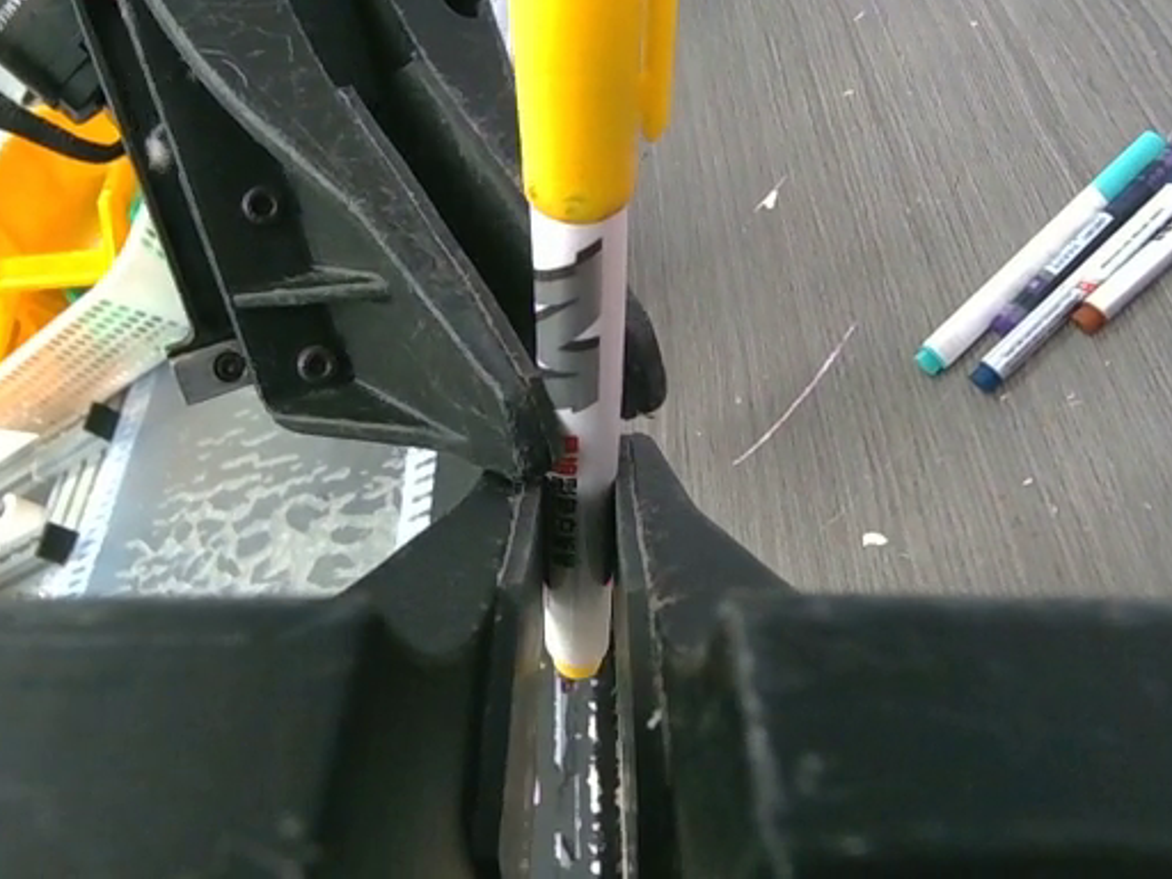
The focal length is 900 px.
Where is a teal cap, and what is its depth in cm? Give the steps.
Location: (1143, 152)
Opposite edges: (1100, 193), (1158, 135)
Span in the image = sqrt((1158 - 1100)^2 + (193 - 135)^2) = 82 px
Physical span: about 3.0 cm
Depth = focal length * physical span / span in the image = 900 * 3.0 / 82 = 32.9 cm
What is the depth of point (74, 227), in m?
0.820
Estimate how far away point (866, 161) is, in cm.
42.8
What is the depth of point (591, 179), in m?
0.084
